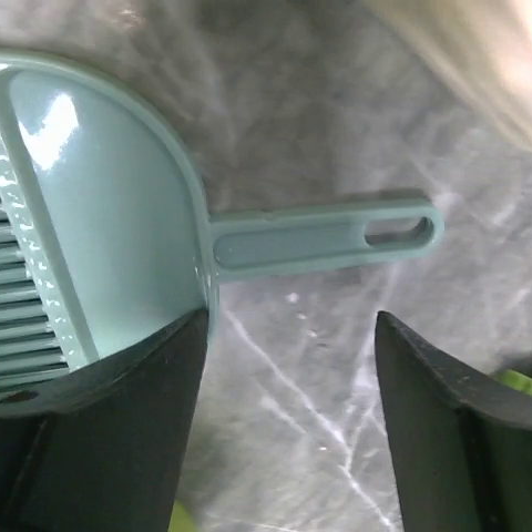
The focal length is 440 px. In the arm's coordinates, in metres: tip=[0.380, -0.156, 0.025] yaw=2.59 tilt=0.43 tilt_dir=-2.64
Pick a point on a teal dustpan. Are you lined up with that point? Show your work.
Teal dustpan: pixel (88, 238)
Going straight down, the gripper lands at: (282, 297)
Offset right in the picture ≈ -0.061 m
Offset up in the picture ≈ 0.031 m
Picture right, in the arm's axes = (cos(yaw), sin(yaw)) = (cos(2.59), sin(2.59)) = (-0.852, 0.524)
Picture up, in the arm's axes = (-sin(yaw), cos(yaw)) = (-0.524, -0.852)
Move = offset right × picture right + offset up × picture up = -0.061 × (-0.852, 0.524) + 0.031 × (-0.524, -0.852) = (0.036, -0.058) m
New position = tip + move = (0.380, -0.156) + (0.036, -0.058) = (0.416, -0.214) m
Length of the move = √(0.036² + (-0.058)²) = 0.068 m
Lined up (within 0.02 m)? 0.068 ≥ 0.02, so no
